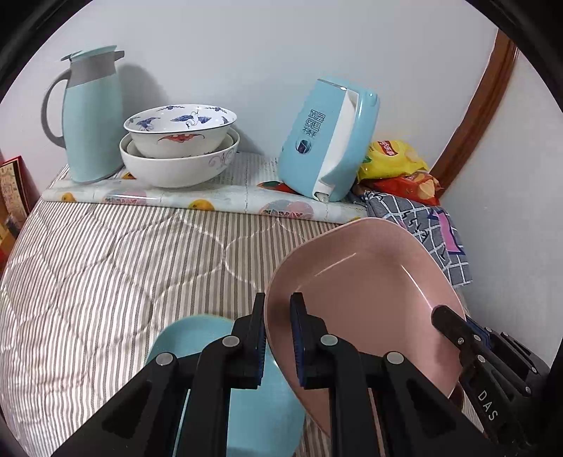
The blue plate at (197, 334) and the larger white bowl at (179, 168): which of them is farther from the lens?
larger white bowl
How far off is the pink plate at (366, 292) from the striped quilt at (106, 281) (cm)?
27.5
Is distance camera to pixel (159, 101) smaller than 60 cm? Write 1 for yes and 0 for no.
1
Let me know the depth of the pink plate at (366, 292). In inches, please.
5.8
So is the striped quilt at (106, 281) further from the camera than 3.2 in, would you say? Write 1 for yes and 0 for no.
1
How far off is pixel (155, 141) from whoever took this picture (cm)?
21.9
